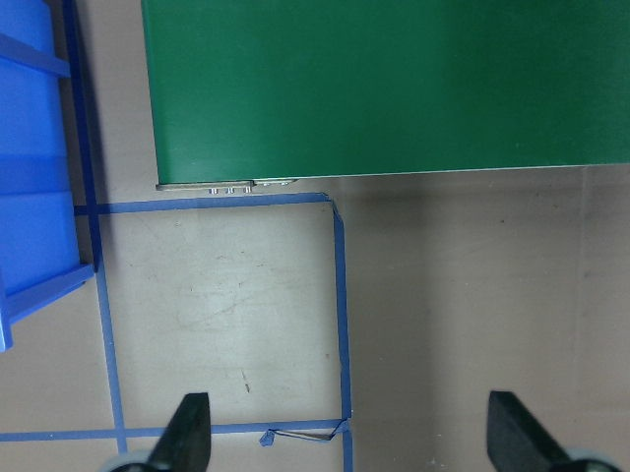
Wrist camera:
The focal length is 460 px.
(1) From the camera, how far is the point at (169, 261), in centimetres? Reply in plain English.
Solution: The z-distance from the camera to the point at (169, 261) is 45.4 centimetres.
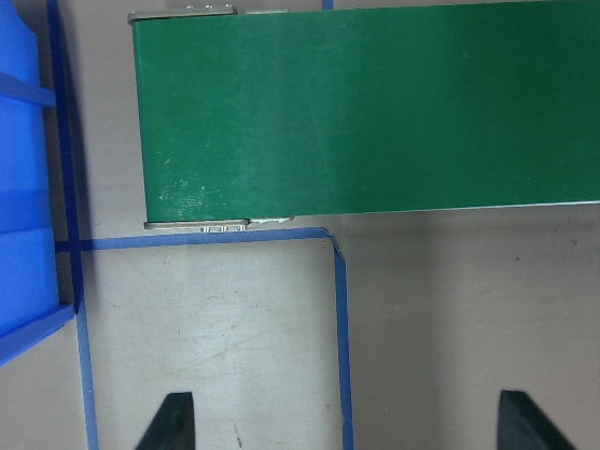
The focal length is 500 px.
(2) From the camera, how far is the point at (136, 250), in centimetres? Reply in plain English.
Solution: The z-distance from the camera to the point at (136, 250) is 45.7 centimetres.
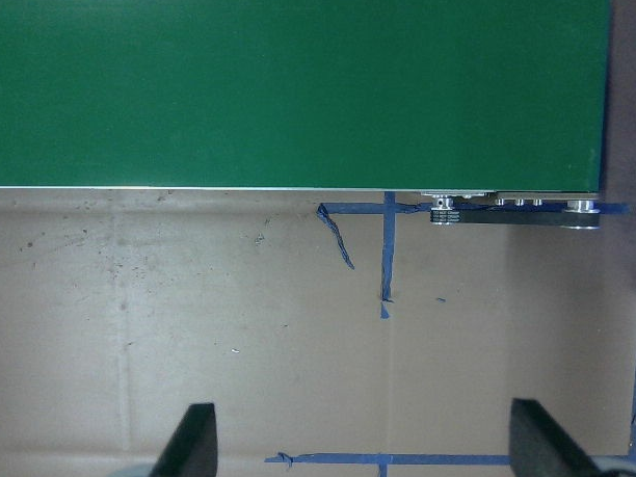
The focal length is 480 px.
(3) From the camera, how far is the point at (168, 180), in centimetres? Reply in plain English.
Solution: The z-distance from the camera to the point at (168, 180) is 36.6 centimetres.
